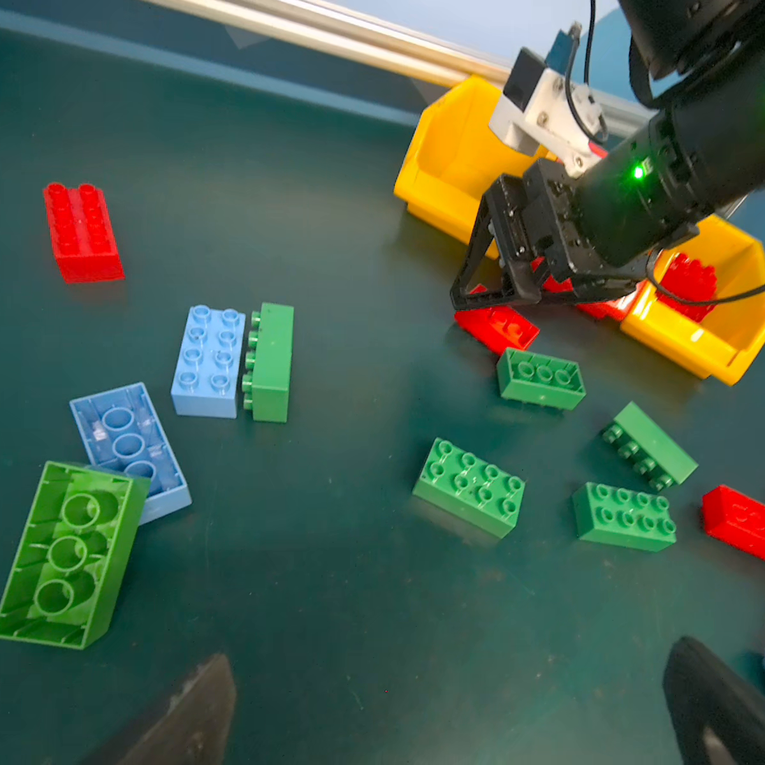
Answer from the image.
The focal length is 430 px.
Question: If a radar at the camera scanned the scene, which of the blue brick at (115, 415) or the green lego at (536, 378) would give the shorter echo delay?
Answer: the blue brick

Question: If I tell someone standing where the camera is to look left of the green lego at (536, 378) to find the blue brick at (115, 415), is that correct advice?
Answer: yes

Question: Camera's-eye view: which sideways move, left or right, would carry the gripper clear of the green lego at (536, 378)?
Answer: left

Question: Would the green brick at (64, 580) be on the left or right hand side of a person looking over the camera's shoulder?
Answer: left

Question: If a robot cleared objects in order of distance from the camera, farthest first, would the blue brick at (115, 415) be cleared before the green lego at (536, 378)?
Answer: no

